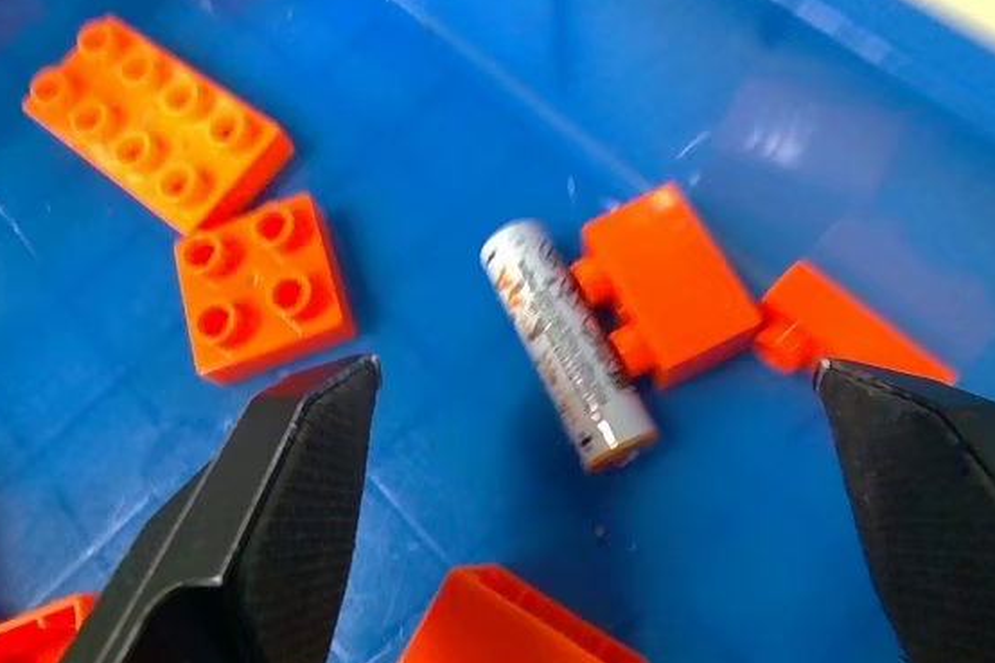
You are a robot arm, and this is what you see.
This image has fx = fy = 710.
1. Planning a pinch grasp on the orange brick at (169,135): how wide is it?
Something like 3.0 centimeters.
